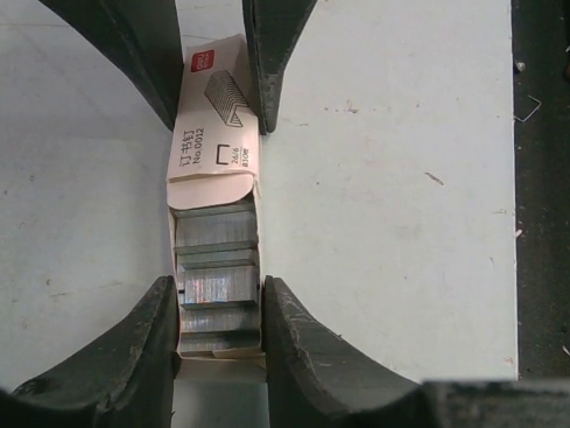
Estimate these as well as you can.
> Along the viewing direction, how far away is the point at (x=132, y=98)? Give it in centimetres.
19.3 centimetres
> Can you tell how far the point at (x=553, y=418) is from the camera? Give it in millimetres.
34 millimetres
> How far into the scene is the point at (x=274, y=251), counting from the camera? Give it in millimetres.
163 millimetres
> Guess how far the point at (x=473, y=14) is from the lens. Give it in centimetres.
20.9 centimetres
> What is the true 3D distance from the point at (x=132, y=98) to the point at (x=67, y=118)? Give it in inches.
1.1 inches
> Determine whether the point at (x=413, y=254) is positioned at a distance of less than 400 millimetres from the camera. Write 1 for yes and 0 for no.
1
